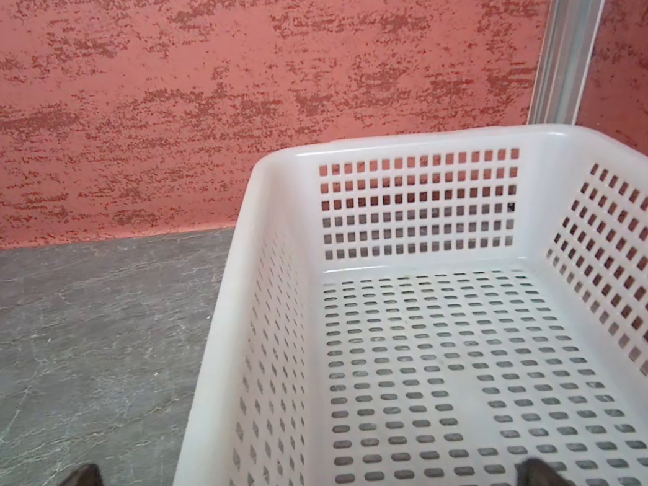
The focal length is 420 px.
Question: Need depth of the white basket at <274, 173> from the camera. [inches]
Answer: 12.8

Question: How much distance separates the camera from the surface at <529, 52> in inches?
Answer: 17.2

Question: At what distance from the camera does the surface at <412, 271> appear in inches?
Answer: 14.1

Question: Compute the depth of the surface at <569, 61> in camera coordinates. [inches]
Answer: 16.6

Question: Is the surface at <552, 91> nearer to the camera than the surface at <50, 481>, or the other way round?
Answer: surface at <50, 481>

Question: Which one's nearer, the surface at <536, 215> or the surface at <291, 102>?
Answer: surface at <536, 215>

Question: Can you estimate how far the surface at <552, 91> is from the surface at <412, 271> in inches?
Answer: 9.5

Question: The white basket at <274, 173> is how far from the surface at <536, 215> in inches?
Answer: 8.2

